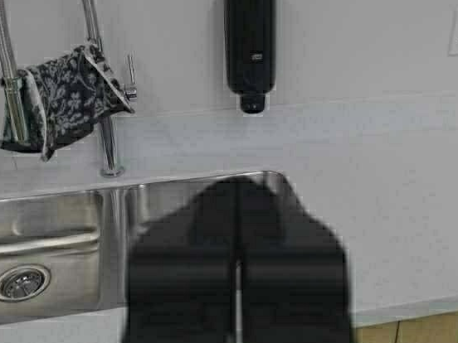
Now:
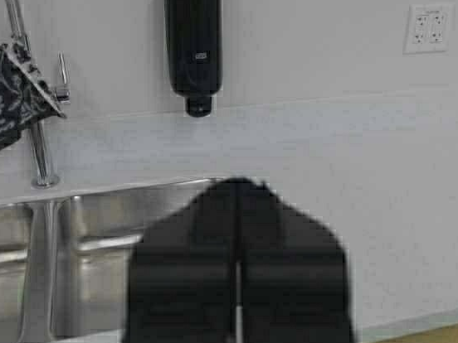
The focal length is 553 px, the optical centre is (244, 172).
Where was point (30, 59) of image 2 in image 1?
[104, 59]
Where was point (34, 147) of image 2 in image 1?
[104, 140]
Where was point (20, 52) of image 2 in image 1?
[95, 53]
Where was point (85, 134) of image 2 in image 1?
[148, 129]
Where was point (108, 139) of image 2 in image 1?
[169, 134]
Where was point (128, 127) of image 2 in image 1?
[187, 122]
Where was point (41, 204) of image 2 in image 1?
[109, 191]
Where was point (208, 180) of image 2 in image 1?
[259, 172]
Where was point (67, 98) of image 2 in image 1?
[134, 95]
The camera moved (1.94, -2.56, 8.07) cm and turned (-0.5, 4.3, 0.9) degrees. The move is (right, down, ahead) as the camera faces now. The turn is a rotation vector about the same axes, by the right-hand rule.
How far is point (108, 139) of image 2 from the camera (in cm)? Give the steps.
Match in image 1: (169, 134)
Lens distortion: small
Corrected for the turn = (169, 134) rotated by (0.5, -4.3, -0.9) degrees = (126, 130)
Parallax in x = 126 − 108 = 18 px
Pixels from centre = 126 − 244 = -118 px
Depth = (focal length × move right − pixels from centre × move ahead) / parallax = (553 × 1.94 − (-118) × 8.07) / 18 = (1072.82 − (-952.26)) / 18 = 2025.08 / 18 = 112.5 cm
